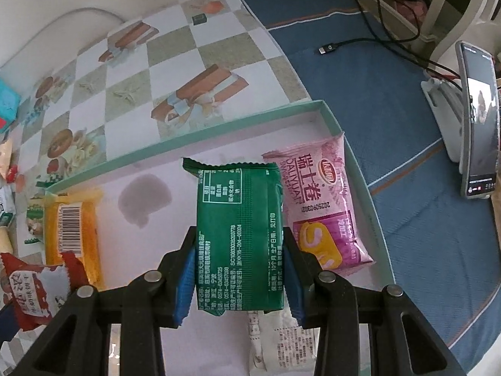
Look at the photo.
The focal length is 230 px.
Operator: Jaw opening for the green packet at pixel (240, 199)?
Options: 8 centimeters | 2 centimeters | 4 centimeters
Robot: 4 centimeters
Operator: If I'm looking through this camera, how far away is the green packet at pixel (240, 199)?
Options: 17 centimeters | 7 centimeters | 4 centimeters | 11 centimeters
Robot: 11 centimeters
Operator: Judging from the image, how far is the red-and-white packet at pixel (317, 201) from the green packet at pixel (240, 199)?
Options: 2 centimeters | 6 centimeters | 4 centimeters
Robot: 6 centimeters
